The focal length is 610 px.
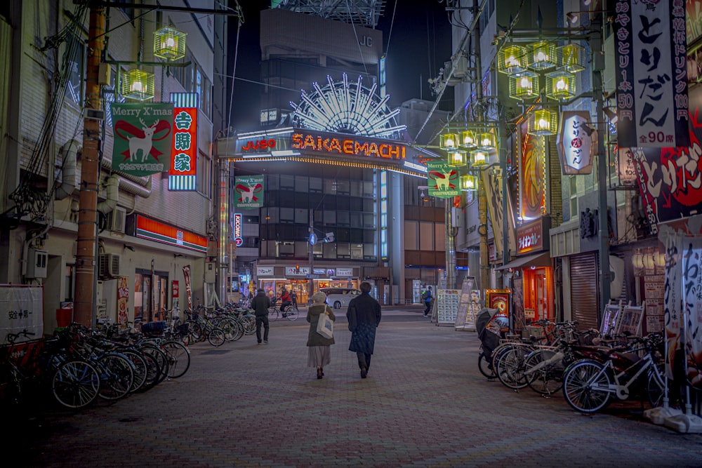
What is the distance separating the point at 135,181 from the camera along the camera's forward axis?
1889 cm

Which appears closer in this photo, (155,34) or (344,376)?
(344,376)

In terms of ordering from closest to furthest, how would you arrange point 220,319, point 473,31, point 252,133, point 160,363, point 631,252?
1. point 160,363
2. point 631,252
3. point 220,319
4. point 473,31
5. point 252,133

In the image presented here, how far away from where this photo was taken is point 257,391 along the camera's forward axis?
35.5 ft

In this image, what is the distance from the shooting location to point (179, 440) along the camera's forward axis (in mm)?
7336

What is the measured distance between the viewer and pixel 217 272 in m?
31.4

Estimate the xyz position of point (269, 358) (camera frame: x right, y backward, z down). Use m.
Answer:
(-2.14, -16.06, 3.30)

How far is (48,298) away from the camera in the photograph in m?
15.0

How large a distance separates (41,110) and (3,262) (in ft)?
11.9

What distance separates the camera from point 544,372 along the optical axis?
35.8ft

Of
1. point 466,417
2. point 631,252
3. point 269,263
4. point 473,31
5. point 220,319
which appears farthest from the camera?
point 269,263

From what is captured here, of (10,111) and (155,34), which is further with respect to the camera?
(155,34)

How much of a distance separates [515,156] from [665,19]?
1623 cm

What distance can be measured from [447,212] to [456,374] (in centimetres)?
2344

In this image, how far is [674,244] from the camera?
334 inches

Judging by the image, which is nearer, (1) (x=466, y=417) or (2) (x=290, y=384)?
(1) (x=466, y=417)

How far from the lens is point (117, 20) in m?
18.5

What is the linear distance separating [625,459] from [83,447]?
601cm

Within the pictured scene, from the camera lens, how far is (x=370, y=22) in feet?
216

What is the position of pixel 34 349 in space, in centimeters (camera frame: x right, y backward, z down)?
(-498, -959, 181)

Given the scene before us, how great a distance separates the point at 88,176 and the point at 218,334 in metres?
10.3

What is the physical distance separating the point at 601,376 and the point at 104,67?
995 centimetres

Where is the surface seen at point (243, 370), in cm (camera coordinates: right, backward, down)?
(-243, -1380, 309)
